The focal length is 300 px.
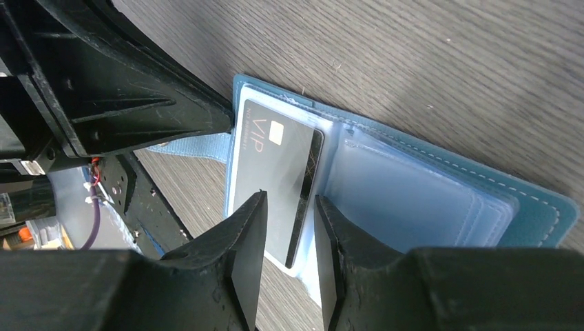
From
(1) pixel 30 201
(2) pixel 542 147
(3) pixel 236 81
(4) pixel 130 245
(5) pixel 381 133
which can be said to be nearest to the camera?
(2) pixel 542 147

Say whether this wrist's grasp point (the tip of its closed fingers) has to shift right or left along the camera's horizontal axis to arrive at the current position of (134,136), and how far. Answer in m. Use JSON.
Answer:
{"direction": "left", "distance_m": 0.086}

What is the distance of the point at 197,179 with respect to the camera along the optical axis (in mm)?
235

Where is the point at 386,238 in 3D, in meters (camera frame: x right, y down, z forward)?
(0.040, 0.031, 0.129)

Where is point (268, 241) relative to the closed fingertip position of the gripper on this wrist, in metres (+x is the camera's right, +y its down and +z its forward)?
(-0.011, 0.027, 0.026)

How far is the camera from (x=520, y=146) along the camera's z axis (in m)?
0.10

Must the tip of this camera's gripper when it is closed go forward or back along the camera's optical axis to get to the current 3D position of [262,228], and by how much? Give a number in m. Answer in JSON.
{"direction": "back", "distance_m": 0.022}

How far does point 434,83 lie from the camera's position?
0.359 feet

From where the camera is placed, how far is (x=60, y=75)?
0.13 metres

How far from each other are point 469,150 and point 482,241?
0.03 m

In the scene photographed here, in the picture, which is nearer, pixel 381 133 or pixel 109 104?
pixel 381 133

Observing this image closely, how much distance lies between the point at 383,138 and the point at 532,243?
62 mm

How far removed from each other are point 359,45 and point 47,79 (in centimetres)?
13.4

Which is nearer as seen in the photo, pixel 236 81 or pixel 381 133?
pixel 381 133

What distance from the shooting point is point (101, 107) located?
148 millimetres

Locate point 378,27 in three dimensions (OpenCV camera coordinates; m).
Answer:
(0.034, -0.055, 0.118)

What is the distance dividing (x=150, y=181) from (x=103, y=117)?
0.492 ft

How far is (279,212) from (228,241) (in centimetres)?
8.1

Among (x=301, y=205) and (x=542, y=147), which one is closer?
(x=542, y=147)

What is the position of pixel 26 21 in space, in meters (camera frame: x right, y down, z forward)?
(-0.105, -0.057, 0.116)

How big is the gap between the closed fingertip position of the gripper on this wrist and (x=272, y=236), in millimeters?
34

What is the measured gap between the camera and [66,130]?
0.470ft

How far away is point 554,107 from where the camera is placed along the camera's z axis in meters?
0.09

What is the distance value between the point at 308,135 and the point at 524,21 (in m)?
0.09

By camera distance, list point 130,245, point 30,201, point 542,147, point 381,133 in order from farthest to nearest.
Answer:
point 30,201 → point 130,245 → point 381,133 → point 542,147

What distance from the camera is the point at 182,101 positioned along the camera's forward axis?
0.16 m

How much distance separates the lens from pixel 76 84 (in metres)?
0.14
